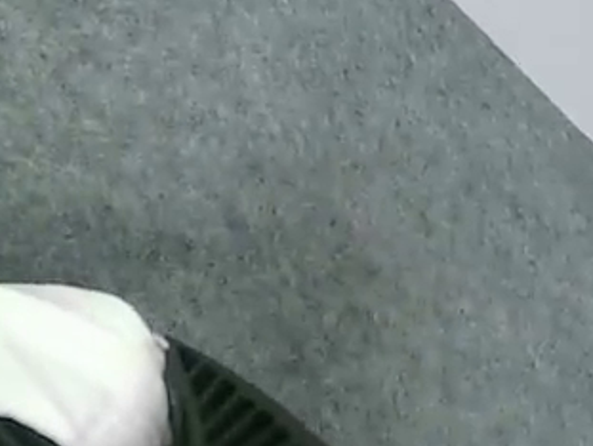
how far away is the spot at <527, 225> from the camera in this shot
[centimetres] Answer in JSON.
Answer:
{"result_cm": 46.0}
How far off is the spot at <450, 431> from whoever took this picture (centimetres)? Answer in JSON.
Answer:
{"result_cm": 42.0}
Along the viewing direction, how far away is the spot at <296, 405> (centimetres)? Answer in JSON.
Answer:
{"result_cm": 37.8}
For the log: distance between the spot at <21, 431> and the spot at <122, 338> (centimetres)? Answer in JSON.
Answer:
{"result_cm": 2.3}
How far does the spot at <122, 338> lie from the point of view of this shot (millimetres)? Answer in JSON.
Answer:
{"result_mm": 124}
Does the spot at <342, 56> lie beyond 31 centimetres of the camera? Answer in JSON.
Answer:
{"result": true}
